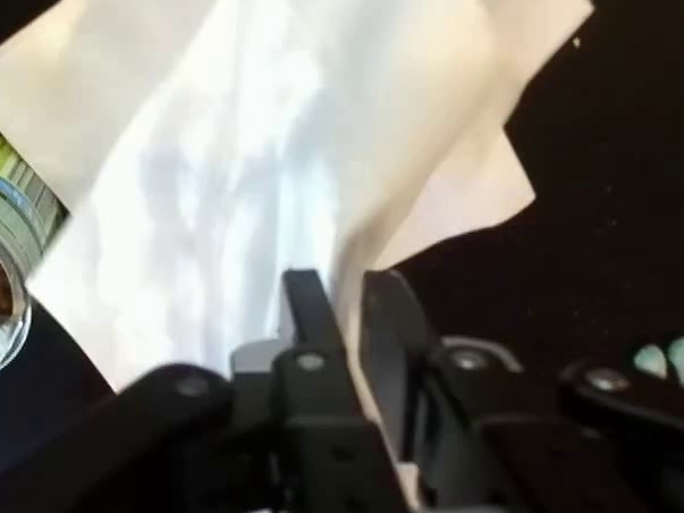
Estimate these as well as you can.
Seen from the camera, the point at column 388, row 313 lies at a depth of 154mm.
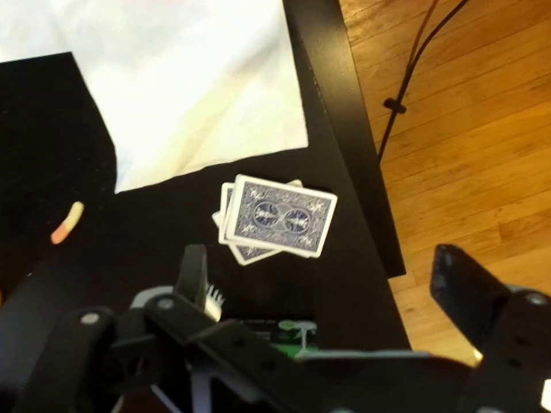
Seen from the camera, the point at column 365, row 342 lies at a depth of 479mm.
